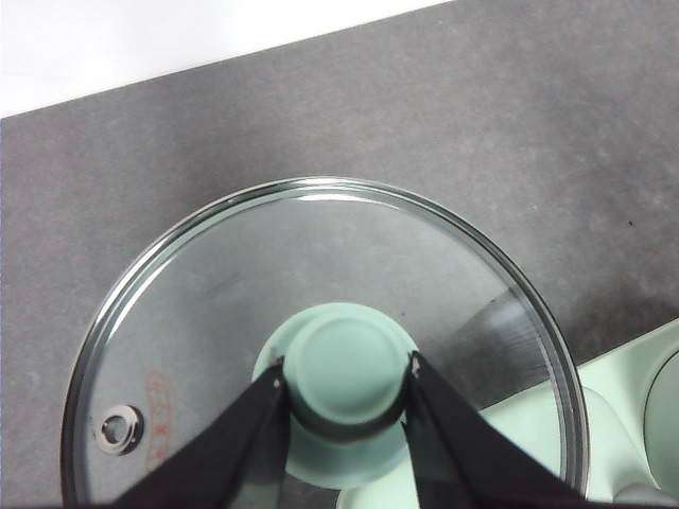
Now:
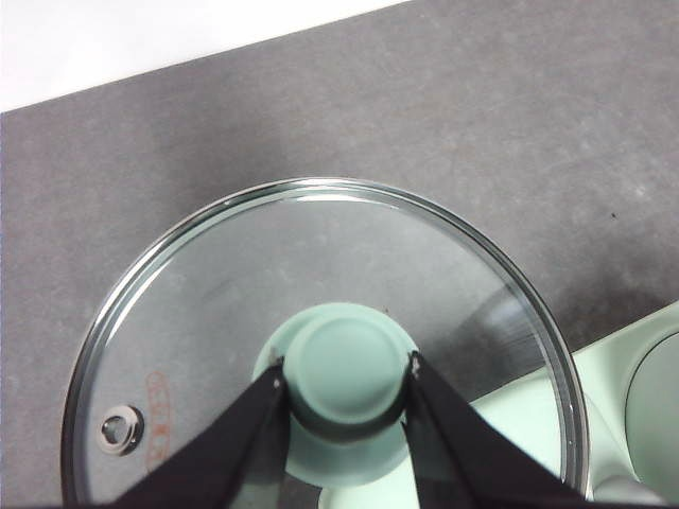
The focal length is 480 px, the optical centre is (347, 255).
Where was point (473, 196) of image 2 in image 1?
[490, 202]
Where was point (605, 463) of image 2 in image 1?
[626, 470]
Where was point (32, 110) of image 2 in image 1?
[55, 110]
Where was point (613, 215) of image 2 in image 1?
[631, 223]
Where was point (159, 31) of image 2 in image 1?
[182, 34]
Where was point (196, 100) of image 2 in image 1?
[217, 102]
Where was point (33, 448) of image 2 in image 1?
[52, 444]
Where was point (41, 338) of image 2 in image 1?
[62, 335]
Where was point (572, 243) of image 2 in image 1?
[589, 250]
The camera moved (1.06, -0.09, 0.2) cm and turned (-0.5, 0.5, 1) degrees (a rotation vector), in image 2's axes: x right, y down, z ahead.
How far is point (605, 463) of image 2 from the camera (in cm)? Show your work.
Same point in image 1: (626, 470)
Lens distortion: small
Without the rotation = (626, 470) rotated by (0.5, -0.5, -1) degrees = (623, 459)
Shift in x = 623 - 605 = 18 px
Pixels from centre = 623 - 347 = 276 px
Depth = (focal length · move right - pixels from centre · move ahead) / shift = (480 · 1.06 - 276 · 0.2) / 18 = (508.8 - 55.2) / 18 = 453.6 / 18 = 25.2 cm
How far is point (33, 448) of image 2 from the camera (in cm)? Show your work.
Same point in image 1: (52, 444)
Lens distortion: small
Without the rotation = (52, 444) rotated by (0.5, -0.5, -1) degrees = (51, 445)
Shift in x = 51 - 33 = 18 px
Pixels from centre = 51 - 347 = -296 px
Depth = (focal length · move right - pixels from centre · move ahead) / shift = (480 · 1.06 - (-296) · 0.2) / 18 = (508.8 - (-59.2)) / 18 = 568 / 18 = 31.6 cm
